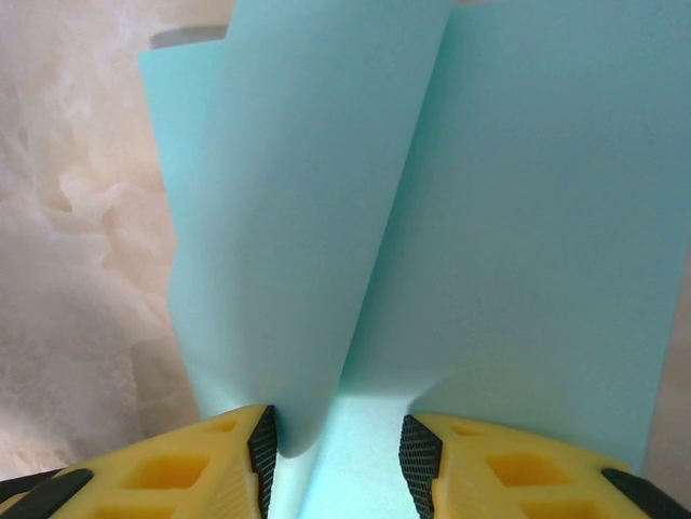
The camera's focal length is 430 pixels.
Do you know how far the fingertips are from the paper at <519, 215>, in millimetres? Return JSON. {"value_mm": 57}
